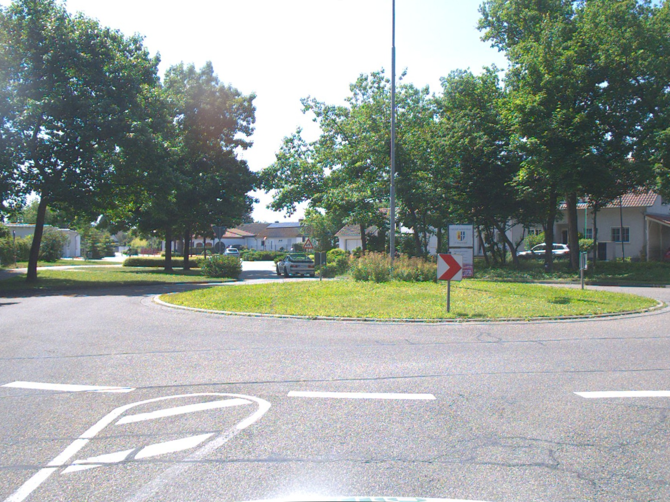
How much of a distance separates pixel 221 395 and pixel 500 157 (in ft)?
106

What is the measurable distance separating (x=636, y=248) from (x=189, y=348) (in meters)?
47.3

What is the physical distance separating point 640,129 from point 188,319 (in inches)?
1047

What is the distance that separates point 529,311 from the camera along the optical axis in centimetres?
1356

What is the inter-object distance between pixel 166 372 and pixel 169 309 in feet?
24.3

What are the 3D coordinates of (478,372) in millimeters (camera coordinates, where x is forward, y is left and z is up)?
(7896, -1676, -1359)

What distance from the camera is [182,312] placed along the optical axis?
47.9ft

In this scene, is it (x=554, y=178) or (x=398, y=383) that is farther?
(x=554, y=178)

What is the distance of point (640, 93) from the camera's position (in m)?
32.9

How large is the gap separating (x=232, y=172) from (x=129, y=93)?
21.7m

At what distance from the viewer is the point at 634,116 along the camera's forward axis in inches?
1341

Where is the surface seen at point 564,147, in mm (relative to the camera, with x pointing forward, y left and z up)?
(30092, -10231, 4421)

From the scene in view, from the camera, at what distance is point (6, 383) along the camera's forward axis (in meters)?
7.62

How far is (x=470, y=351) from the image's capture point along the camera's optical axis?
31.2 ft

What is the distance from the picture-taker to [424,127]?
39379 millimetres

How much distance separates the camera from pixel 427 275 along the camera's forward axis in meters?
18.9

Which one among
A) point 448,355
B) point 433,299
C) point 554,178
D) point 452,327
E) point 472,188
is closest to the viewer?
point 448,355

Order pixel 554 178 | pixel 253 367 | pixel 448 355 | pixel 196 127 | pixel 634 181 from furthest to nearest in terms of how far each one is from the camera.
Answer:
pixel 196 127 > pixel 634 181 > pixel 554 178 > pixel 448 355 > pixel 253 367

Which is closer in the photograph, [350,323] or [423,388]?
[423,388]

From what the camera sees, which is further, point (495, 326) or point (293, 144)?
point (293, 144)

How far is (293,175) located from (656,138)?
790 inches

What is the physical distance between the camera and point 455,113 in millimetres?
37371

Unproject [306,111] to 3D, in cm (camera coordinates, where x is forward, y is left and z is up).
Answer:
(4451, 188, 880)
